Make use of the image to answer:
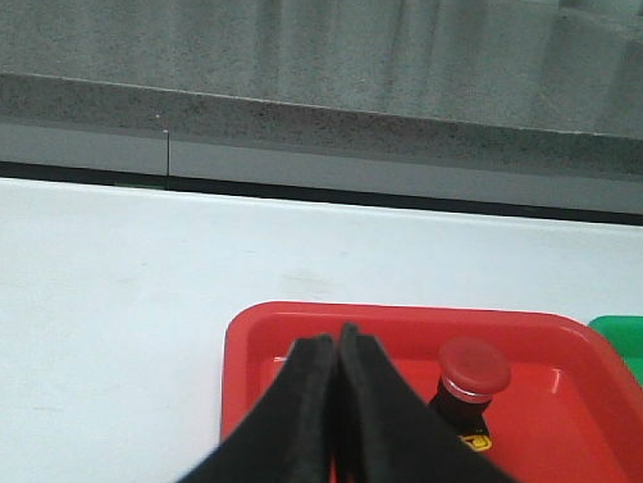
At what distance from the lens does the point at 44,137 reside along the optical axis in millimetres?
548

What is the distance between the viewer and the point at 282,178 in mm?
595

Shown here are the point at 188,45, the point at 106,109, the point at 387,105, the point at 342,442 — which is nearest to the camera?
the point at 342,442

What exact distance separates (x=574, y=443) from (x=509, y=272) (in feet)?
0.631

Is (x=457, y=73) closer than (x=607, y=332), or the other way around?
(x=607, y=332)

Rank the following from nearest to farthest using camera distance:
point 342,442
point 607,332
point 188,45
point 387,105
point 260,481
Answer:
point 260,481
point 342,442
point 607,332
point 387,105
point 188,45

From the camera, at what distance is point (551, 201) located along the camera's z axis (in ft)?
2.103

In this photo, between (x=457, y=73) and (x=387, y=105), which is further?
(x=457, y=73)

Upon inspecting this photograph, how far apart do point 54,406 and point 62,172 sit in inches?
10.45

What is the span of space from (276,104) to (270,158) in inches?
2.10

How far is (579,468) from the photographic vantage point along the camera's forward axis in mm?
386

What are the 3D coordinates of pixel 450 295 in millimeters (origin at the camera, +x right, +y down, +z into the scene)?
(107, 45, 522)

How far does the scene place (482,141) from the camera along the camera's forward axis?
592 mm

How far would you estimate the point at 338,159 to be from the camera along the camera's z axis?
0.589m

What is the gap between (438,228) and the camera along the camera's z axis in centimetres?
60.7

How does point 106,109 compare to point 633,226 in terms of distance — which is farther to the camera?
point 633,226

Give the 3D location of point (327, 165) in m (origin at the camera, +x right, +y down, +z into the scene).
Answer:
(0.005, -0.071, 0.591)

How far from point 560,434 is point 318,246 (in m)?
0.243

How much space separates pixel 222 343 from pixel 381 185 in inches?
9.86

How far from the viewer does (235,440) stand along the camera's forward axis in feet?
0.254

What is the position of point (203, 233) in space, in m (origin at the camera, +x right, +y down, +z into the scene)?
(-0.100, -0.007, 0.536)

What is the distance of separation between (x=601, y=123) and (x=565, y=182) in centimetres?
7.2

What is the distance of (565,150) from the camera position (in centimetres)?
60.7
